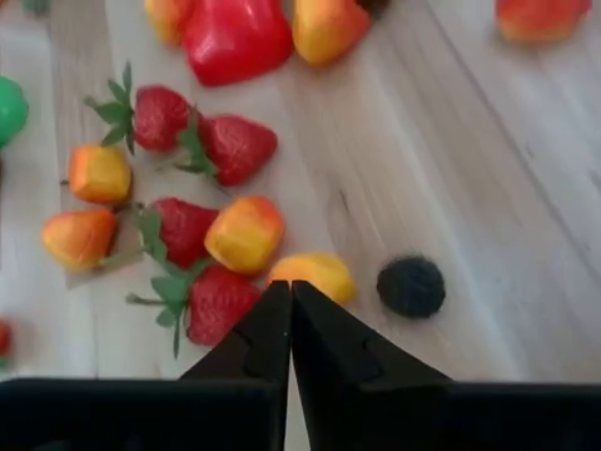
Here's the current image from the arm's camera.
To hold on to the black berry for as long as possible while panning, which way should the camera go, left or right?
right
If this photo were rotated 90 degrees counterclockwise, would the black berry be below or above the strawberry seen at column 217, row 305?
above
